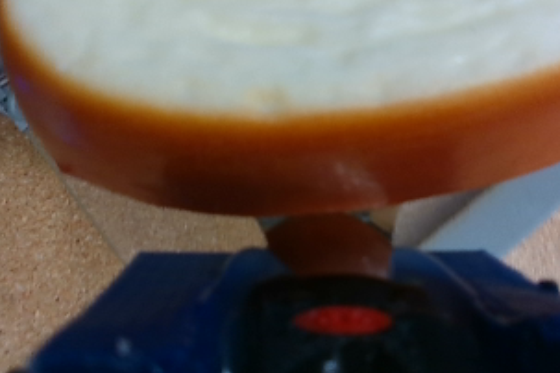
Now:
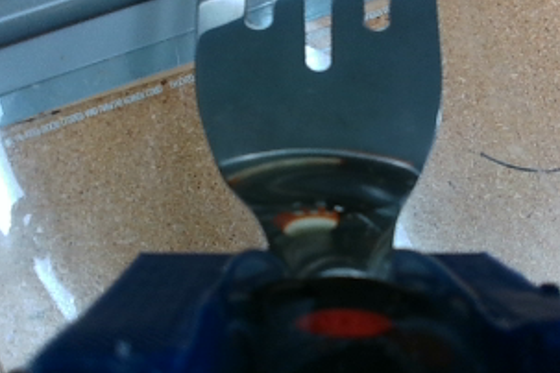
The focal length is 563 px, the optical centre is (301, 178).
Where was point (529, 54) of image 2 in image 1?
out of view
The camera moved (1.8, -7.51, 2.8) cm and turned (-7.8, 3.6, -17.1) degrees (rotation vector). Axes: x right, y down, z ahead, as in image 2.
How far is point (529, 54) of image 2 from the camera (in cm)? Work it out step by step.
Same point in image 1: out of view, so can't triangulate
Estimated depth: about 28.7 cm
